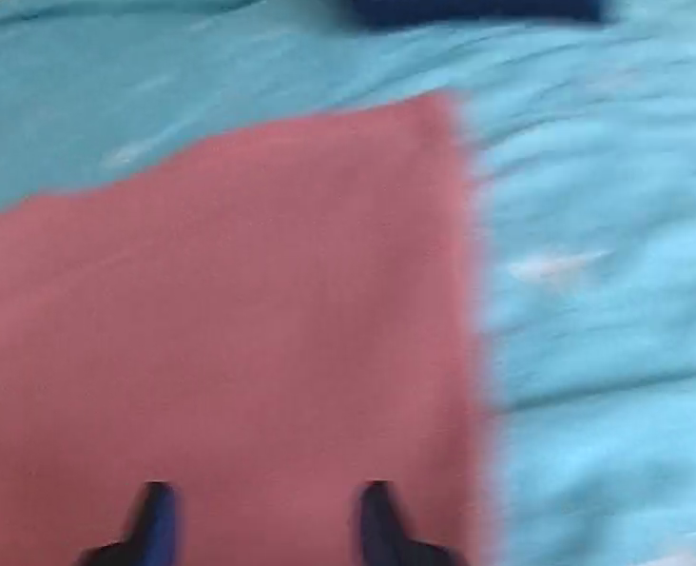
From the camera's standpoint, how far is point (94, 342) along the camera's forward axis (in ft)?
0.772

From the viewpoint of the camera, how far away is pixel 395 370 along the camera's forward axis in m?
0.192

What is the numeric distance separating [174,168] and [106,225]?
0.050m

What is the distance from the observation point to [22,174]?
0.408m

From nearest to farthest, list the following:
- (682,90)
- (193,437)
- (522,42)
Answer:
1. (193,437)
2. (682,90)
3. (522,42)

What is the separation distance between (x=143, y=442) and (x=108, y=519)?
0.031 m

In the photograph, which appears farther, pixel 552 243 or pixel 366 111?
pixel 366 111

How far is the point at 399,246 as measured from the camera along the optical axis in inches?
9.02

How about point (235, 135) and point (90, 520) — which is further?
point (235, 135)

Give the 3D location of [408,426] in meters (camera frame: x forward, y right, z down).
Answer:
(0.178, 0.019, 0.044)

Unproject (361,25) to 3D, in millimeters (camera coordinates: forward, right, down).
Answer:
(382, 14, -180)

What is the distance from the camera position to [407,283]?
8.51 inches

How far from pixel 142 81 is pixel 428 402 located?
0.390 m

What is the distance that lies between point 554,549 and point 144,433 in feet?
0.472

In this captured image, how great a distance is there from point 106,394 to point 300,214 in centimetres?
11.2

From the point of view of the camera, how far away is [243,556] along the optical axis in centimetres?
16.0

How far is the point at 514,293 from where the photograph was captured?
208 mm

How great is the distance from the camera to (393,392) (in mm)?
187

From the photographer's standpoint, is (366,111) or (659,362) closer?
(659,362)

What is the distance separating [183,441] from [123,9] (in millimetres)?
788

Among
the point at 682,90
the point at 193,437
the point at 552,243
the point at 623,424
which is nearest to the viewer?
the point at 623,424

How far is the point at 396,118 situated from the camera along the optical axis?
0.287 meters

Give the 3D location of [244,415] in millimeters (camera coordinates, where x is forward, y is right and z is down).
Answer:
(192, -34, 44)
